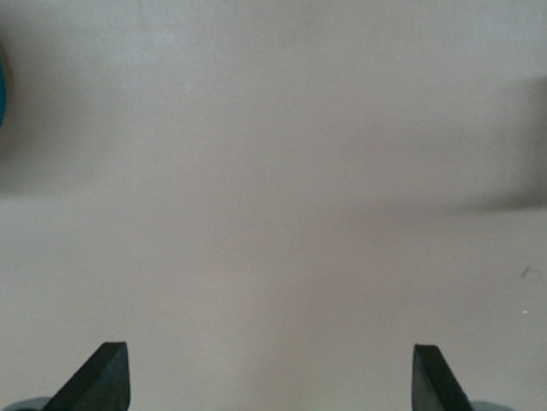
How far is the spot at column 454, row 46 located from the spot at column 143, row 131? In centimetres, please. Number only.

38.9

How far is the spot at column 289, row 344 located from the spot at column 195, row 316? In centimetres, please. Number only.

13.2

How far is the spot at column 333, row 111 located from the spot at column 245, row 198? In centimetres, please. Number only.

15.5

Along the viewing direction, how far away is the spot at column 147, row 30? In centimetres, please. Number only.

57.0

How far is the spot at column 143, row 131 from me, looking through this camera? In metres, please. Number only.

0.601

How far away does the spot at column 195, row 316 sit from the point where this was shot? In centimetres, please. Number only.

66.2

